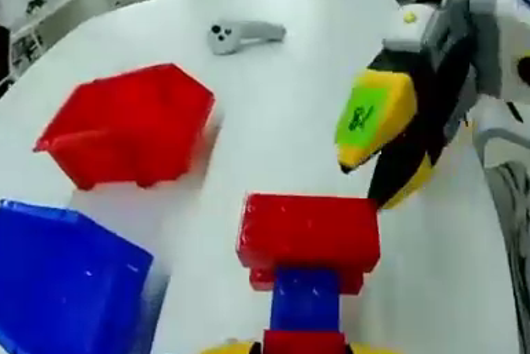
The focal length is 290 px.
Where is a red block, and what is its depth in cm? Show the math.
Location: (313, 232)
Edge pixels: (239, 230), (378, 237)
Size in pixels = sqrt((378 - 239)^2 + (237 - 230)^2) = 139 px
Actual size: about 6.2 cm
Depth = focal length * actual size / size in pixels = 290 * 6.2 / 139 = 12.9 cm
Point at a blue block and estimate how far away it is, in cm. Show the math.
Location: (306, 291)
Edge pixels: (273, 300), (339, 300)
Size in pixels = 339 - 273 = 66 px
Actual size: about 3.0 cm
Depth = focal length * actual size / size in pixels = 290 * 3.0 / 66 = 13.2 cm
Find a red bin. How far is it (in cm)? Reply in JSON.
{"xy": [101, 142], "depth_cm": 21.1}
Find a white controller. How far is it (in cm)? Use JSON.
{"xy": [226, 35], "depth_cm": 39.1}
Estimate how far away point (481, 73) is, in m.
0.151
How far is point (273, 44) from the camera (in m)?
0.424
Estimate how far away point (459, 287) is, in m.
0.208
